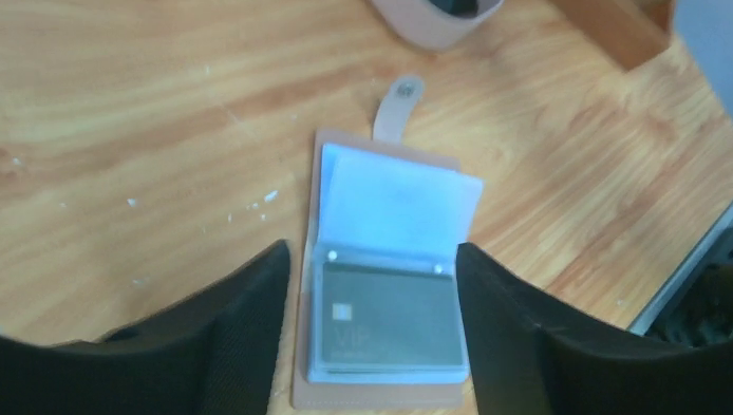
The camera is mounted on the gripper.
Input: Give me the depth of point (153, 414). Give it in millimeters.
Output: Approximately 57 mm
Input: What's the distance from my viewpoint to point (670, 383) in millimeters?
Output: Approximately 42 mm
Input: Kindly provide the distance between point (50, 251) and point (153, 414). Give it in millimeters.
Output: Approximately 191 mm
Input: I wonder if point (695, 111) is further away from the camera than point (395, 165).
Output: Yep
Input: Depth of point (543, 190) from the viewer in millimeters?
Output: Approximately 362 mm
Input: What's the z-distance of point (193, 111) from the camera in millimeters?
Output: Approximately 256 mm
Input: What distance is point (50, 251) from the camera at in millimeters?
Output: Approximately 208 mm
